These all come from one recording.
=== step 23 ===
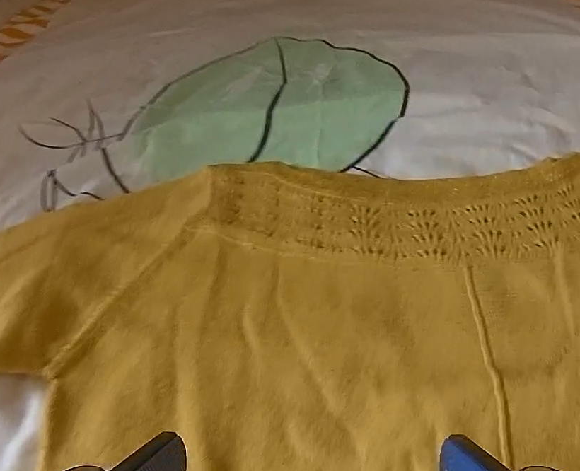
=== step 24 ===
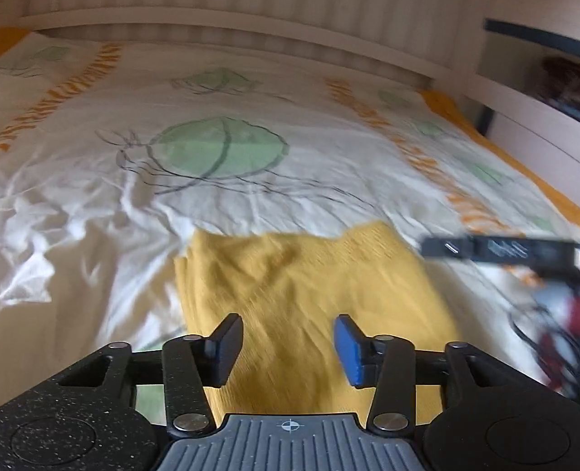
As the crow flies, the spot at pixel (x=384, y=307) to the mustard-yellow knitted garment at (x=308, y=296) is 5.8 cm.
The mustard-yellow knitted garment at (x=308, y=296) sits 24.6 cm from the camera.
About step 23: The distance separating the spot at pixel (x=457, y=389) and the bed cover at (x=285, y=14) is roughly 49.3 cm.
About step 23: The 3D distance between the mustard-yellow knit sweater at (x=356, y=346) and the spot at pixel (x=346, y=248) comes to 6.4 cm.
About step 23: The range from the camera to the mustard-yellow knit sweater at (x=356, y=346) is 22.9 cm.
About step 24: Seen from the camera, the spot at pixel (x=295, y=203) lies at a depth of 42.9 cm.
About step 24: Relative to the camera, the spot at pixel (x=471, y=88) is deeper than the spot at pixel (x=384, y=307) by 91.5 cm.
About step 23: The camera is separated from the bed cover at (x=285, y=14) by 57.1 cm.
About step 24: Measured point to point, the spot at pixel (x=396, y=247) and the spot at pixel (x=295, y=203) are 16.7 cm apart.
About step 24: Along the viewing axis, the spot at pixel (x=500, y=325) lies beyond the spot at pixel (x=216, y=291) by 6.4 cm.
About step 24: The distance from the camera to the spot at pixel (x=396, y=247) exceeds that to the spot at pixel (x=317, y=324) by 7.3 cm.
